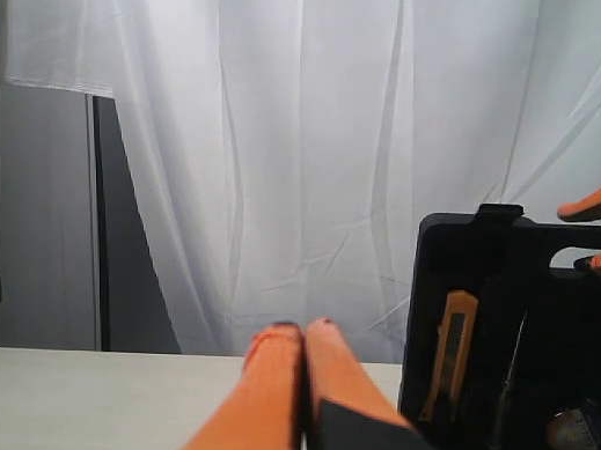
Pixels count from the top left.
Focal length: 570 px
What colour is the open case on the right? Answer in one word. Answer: Black
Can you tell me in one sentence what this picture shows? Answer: Orange and dark gripper fingers reach over a pale tabletop, with a black case holding an orange-handled item on the right and a translucent white sheet hanging behind.
Which of these two is further from the camera: pixel x=567, y=171, the spot @ x=43, y=228? Answer: the spot @ x=43, y=228
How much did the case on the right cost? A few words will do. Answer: Can't tell from the photo.
camera to pixel x=94, y=168 longer than camera to pixel x=211, y=198? Return a boolean. Answer: true
